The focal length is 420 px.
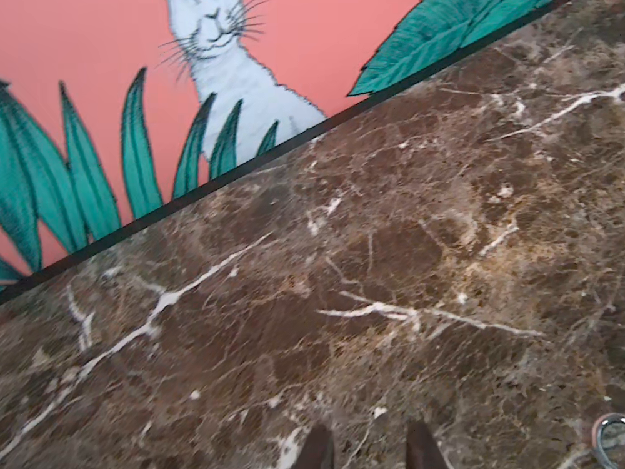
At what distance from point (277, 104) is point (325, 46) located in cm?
7.8

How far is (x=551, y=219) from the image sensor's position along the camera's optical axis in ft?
1.110

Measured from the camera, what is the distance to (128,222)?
18.59 inches

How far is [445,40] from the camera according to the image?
19.73 inches

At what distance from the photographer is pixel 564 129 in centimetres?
38.5

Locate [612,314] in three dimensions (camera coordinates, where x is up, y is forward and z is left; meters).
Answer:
(-0.055, 0.287, -0.220)

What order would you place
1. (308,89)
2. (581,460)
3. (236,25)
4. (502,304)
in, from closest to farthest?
(581,460) → (502,304) → (236,25) → (308,89)

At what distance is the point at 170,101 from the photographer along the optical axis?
1.330 feet

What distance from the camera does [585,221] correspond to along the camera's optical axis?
330 millimetres

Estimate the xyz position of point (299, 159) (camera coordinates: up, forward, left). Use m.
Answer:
(0.074, 0.439, 0.011)

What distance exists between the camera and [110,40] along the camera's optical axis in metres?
0.352

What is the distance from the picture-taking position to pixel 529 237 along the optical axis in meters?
0.334

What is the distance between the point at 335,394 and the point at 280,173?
0.699 ft

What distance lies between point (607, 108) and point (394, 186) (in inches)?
9.24

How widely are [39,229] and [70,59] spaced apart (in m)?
0.162

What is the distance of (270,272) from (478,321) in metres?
0.176

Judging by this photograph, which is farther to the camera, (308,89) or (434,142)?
(308,89)

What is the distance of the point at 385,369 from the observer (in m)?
0.308

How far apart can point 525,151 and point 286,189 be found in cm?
23.6

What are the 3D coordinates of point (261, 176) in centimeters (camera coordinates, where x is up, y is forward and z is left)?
(5.6, 43.7, 4.9)

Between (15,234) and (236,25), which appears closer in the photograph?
(236,25)

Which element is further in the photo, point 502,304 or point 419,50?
point 419,50

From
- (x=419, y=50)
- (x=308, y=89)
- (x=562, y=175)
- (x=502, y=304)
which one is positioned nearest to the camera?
(x=502, y=304)
